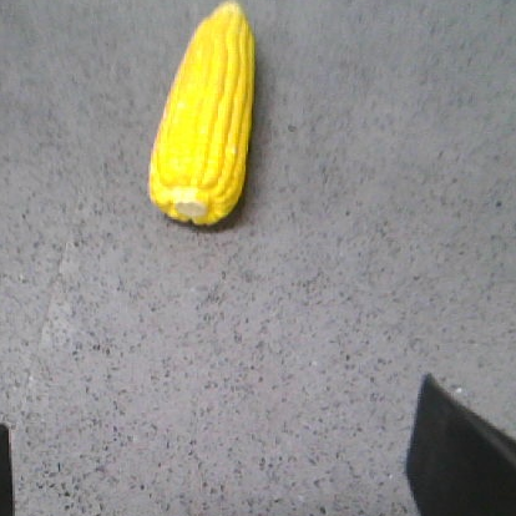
alignment offset from the gripper axis to the corn: 0.2 centimetres to the left / 2.1 centimetres up
fingertip approach distance the corn: 21.9 centimetres
